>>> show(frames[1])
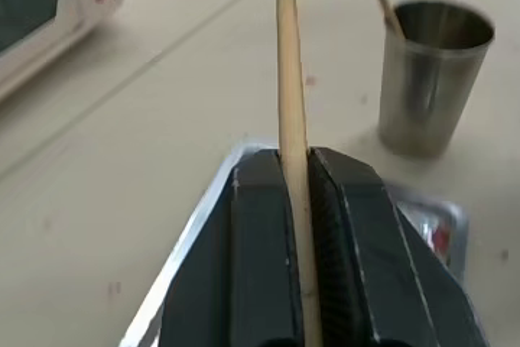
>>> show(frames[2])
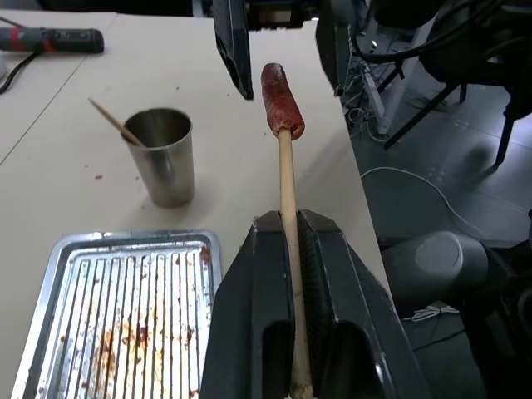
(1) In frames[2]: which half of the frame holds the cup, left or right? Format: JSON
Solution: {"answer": "left"}
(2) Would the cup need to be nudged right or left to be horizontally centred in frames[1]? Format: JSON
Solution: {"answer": "left"}
